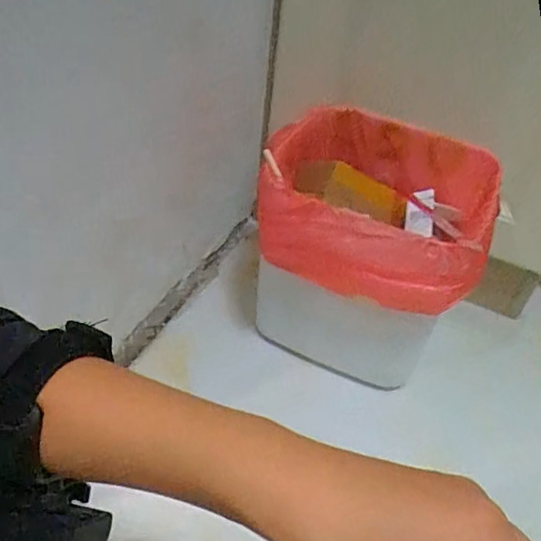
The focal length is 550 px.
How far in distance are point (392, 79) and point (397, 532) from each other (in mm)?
703

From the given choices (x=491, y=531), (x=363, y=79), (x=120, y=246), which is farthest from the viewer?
(x=363, y=79)

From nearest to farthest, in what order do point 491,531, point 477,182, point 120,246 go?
point 491,531 → point 120,246 → point 477,182

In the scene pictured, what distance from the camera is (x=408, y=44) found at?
73.6cm

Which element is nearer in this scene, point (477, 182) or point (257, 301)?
point (477, 182)

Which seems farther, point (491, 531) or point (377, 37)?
point (377, 37)

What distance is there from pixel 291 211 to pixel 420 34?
1.266ft

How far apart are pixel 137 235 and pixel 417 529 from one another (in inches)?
16.46

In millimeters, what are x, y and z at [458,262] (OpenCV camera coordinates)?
(169, -7, 491)

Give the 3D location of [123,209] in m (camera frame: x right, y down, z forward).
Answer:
(-0.134, -0.056, 0.497)

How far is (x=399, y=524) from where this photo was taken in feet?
0.621

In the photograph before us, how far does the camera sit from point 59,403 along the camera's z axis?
205 mm

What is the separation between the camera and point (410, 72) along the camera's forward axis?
0.776 m

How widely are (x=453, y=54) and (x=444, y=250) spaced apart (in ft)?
1.347

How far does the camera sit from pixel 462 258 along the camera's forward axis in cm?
48.7

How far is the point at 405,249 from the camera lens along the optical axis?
489 mm

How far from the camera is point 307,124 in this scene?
0.597 meters

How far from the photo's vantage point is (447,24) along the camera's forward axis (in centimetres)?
72.5

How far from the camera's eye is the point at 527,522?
1.838 feet

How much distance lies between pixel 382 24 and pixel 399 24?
0.079 feet

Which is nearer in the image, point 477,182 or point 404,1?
point 477,182

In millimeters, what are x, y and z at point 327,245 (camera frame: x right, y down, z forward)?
(52, -23, 502)

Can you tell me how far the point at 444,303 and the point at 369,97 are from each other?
1.302 feet
